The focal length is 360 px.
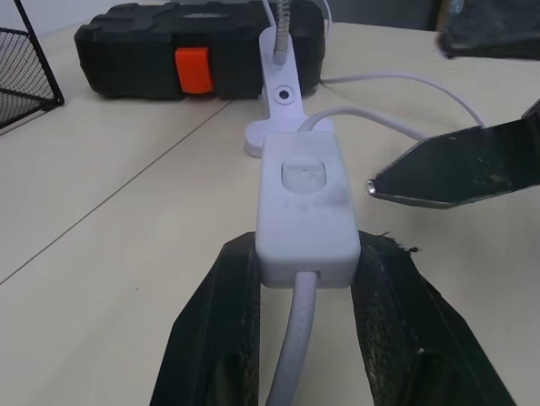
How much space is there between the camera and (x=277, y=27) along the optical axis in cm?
27.7

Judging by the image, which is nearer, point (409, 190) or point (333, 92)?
point (409, 190)

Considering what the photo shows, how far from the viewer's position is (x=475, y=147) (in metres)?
0.134

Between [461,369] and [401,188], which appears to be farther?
[401,188]

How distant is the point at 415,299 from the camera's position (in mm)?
64

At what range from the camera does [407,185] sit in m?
0.133

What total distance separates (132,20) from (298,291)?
1.285 ft

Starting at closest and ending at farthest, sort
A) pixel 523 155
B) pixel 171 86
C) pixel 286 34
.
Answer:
1. pixel 523 155
2. pixel 286 34
3. pixel 171 86

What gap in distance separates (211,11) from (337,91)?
164 mm

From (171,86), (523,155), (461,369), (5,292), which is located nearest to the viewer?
(461,369)

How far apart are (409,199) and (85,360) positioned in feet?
0.545

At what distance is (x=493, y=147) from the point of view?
5.24 inches

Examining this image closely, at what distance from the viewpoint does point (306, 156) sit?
0.103 m

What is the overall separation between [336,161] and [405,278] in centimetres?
4.2

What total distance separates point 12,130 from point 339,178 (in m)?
0.396

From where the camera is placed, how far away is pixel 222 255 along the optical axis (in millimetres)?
81

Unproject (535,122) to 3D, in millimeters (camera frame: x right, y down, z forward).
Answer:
(99, -30, 131)

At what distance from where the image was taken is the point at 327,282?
86 millimetres

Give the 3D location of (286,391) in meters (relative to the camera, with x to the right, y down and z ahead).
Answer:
(0.004, 0.039, 0.073)

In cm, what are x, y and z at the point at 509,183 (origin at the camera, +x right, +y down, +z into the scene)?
(8.9, -0.7, 13.0)

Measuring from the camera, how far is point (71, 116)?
0.381 meters

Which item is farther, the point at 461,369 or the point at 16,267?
the point at 16,267

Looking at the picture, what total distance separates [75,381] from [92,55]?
0.323 metres
